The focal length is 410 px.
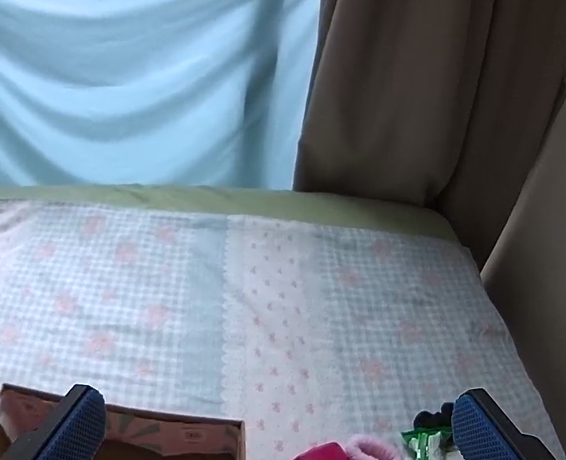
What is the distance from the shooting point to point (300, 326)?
0.67m

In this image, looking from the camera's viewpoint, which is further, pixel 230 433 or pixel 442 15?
pixel 442 15

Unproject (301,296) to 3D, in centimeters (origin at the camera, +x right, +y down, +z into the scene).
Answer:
(3.2, 11.7, 72.3)

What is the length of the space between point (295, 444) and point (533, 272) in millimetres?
710

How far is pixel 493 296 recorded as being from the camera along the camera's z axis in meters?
1.00

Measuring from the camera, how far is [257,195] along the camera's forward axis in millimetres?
957

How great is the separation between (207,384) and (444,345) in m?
0.41

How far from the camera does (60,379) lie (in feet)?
1.73

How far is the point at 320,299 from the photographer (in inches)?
28.43

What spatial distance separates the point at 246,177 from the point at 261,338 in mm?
665

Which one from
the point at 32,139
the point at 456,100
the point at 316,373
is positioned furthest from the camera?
the point at 32,139

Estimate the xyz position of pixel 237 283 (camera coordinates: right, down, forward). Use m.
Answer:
(-0.081, 0.095, 0.728)

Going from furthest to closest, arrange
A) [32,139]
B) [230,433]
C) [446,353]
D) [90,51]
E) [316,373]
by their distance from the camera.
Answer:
1. [32,139]
2. [90,51]
3. [446,353]
4. [316,373]
5. [230,433]

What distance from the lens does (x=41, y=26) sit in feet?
2.81

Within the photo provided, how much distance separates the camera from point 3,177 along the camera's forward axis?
1110 millimetres

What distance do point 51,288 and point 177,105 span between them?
606 mm

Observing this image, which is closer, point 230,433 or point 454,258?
point 230,433

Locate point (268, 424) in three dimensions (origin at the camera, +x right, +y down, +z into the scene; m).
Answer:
(-0.020, 0.269, 0.527)

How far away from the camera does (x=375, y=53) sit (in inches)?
31.18

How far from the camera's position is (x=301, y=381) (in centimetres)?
58.9

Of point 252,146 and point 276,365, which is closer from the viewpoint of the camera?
point 276,365

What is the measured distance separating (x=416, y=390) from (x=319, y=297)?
0.24 meters

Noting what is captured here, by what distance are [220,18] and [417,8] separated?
47.6 centimetres
